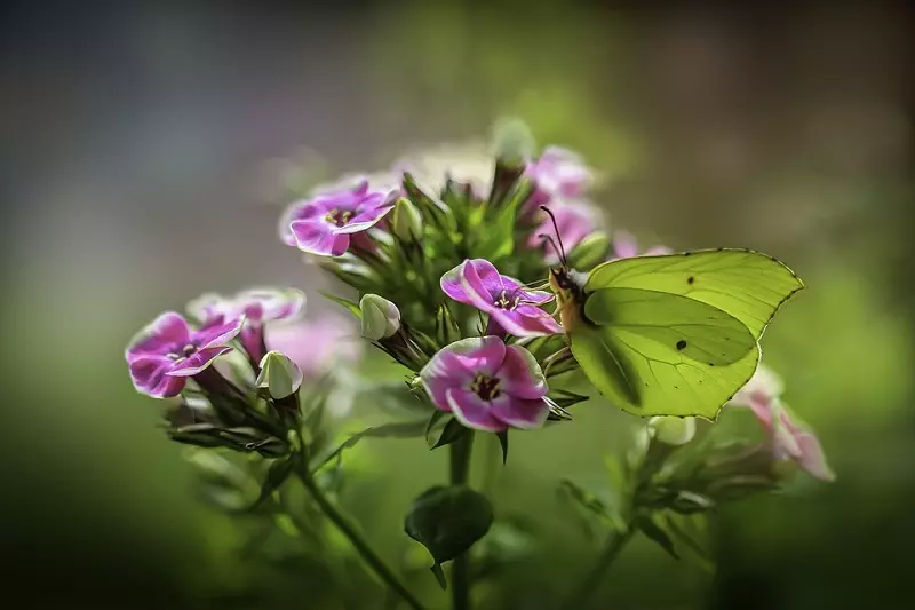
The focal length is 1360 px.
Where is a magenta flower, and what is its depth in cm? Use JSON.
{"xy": [487, 385], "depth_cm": 18.1}
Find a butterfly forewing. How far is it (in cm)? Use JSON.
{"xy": [708, 282], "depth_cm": 20.0}
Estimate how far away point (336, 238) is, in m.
0.196
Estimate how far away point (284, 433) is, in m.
0.198
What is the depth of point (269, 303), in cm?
21.1
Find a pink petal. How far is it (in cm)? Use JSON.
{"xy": [461, 366], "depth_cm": 18.0}
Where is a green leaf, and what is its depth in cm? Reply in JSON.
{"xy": [370, 434], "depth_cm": 19.8}
